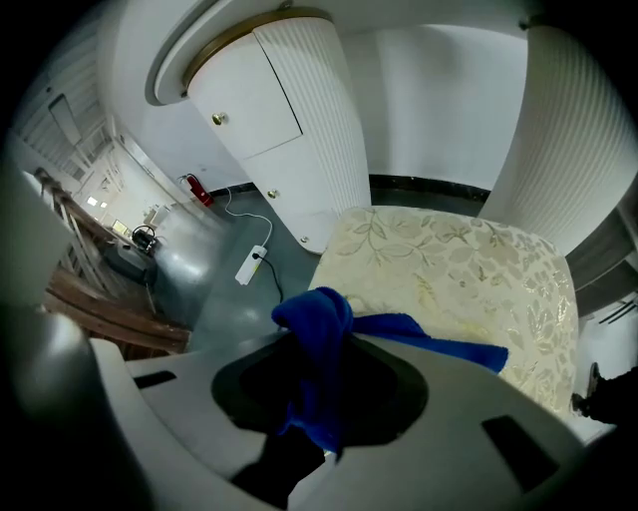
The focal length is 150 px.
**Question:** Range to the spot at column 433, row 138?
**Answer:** Roughly 17.4 in

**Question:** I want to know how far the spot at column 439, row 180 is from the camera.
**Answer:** Roughly 23.0 in

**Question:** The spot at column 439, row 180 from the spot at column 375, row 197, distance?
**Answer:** Roughly 13.4 in

